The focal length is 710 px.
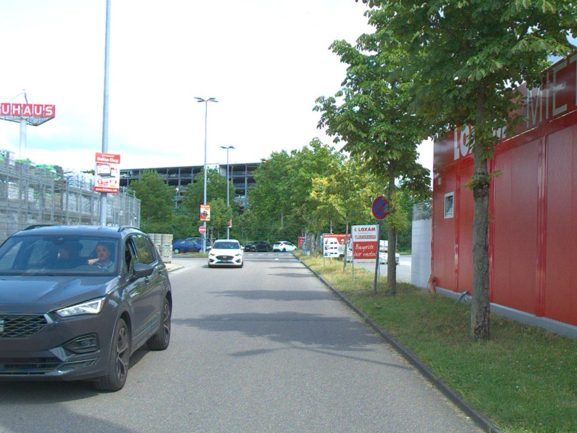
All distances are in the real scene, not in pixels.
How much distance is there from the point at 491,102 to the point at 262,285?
48.7 ft

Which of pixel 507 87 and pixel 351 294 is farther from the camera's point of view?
pixel 351 294

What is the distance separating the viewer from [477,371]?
7.51m

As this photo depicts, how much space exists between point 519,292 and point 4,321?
25.4 feet

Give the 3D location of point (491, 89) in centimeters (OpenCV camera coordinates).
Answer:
(283, -169, 987)

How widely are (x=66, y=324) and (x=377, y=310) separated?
8303 mm

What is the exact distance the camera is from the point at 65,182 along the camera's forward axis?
1347 inches

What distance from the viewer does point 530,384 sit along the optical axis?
6702mm

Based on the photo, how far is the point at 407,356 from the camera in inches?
367

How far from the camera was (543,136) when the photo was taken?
10365 mm

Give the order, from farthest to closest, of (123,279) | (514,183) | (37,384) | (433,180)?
(433,180) > (514,183) > (123,279) > (37,384)

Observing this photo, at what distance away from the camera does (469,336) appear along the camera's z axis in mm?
9876

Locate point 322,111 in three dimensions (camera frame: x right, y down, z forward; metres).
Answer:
(0.80, -2.37, 16.96)

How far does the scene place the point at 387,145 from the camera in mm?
16943

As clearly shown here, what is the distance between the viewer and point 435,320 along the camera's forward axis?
11.7m

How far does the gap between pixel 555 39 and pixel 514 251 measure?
417 cm

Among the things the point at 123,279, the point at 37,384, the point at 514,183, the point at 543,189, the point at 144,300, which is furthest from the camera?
the point at 514,183

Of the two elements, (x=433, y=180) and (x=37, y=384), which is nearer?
(x=37, y=384)

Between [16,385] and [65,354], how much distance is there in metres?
1.03

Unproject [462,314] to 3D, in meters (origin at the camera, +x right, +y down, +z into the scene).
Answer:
(3.01, 1.61, 12.17)

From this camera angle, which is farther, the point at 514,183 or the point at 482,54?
the point at 514,183

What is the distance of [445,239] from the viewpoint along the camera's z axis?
16.3 m

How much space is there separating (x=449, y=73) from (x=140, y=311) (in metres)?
5.04
